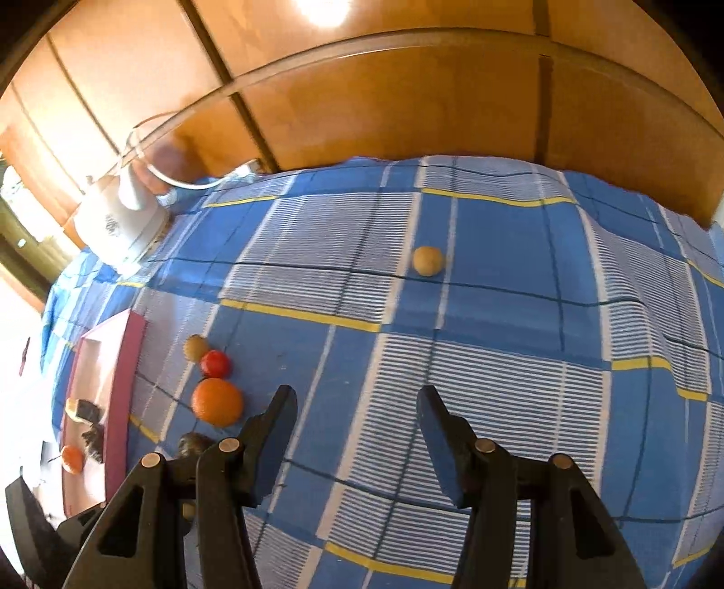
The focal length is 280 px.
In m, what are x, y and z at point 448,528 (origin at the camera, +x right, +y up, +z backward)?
(0.054, -0.125, -0.123)

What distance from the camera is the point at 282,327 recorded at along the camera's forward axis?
225 millimetres

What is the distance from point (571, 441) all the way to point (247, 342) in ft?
0.854

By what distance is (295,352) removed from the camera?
21.1 cm

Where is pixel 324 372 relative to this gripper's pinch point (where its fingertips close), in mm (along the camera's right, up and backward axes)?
(-24, -4, -67)

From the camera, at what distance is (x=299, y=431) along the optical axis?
0.179 metres

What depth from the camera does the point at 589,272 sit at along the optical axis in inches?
6.43

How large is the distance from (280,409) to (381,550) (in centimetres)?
11.9

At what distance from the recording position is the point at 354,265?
0.236 meters

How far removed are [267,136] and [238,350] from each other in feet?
1.031

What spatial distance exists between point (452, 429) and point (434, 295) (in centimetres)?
13.1

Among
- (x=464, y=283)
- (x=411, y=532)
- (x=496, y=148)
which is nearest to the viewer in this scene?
(x=411, y=532)

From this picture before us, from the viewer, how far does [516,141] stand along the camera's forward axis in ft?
0.804

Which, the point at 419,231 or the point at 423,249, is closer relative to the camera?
the point at 423,249

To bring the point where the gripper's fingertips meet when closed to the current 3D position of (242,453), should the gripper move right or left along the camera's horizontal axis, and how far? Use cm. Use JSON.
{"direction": "left", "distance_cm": 3.5}

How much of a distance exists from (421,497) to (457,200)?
0.829 feet

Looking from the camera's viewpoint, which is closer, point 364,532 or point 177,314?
point 364,532

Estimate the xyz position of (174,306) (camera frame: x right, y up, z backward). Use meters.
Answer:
(-0.214, 0.012, -0.278)

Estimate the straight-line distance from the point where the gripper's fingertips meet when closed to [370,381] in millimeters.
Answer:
56

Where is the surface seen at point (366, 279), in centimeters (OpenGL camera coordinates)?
(0.8, 3.0, -22.5)

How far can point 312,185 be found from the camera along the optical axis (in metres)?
0.313

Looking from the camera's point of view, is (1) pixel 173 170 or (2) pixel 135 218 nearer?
(2) pixel 135 218

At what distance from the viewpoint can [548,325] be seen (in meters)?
0.166

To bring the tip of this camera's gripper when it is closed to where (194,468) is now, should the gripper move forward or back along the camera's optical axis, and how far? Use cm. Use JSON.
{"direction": "back", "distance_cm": 6.3}

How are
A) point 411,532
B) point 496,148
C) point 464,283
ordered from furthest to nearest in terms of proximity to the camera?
1. point 496,148
2. point 464,283
3. point 411,532

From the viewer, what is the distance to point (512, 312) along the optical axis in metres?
0.178

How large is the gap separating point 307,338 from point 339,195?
170 mm
